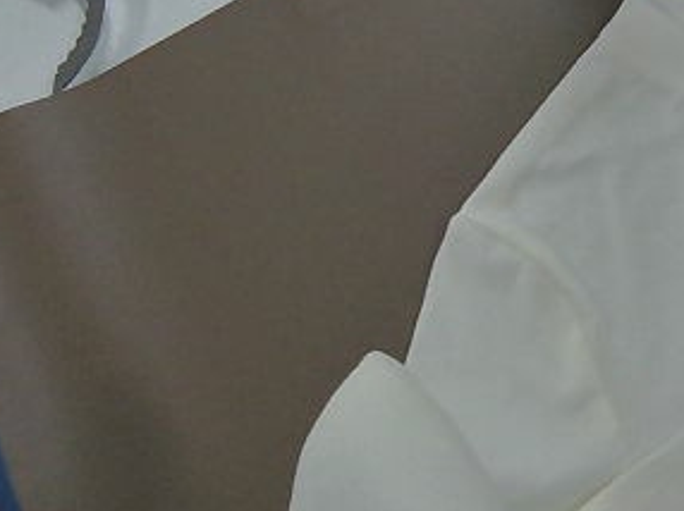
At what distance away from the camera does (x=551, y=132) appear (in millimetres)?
468

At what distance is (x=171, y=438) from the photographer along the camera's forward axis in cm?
46.1

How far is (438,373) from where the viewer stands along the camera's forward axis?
44.2 cm

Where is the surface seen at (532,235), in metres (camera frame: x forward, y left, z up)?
(0.453, -0.078, 0.008)

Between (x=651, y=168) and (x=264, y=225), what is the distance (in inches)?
6.56

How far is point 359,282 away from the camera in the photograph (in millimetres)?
465

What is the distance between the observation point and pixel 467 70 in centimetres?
49.0

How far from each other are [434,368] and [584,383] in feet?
0.195

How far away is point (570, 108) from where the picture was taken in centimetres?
47.0

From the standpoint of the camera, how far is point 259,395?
45.8 centimetres

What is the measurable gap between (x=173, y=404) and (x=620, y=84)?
0.230m

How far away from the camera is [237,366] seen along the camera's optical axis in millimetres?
465

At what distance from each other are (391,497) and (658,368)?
0.681 ft

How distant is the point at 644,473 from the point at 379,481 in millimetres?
194

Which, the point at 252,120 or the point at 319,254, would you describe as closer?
the point at 319,254

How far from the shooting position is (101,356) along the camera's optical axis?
0.481 m

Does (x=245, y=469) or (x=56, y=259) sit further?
(x=56, y=259)

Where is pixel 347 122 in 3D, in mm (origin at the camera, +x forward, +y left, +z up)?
(495, -3, 59)

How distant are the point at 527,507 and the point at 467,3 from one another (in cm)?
22.7

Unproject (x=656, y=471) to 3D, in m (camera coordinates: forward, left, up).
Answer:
(0.409, -0.116, -0.080)

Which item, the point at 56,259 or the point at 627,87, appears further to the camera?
the point at 56,259
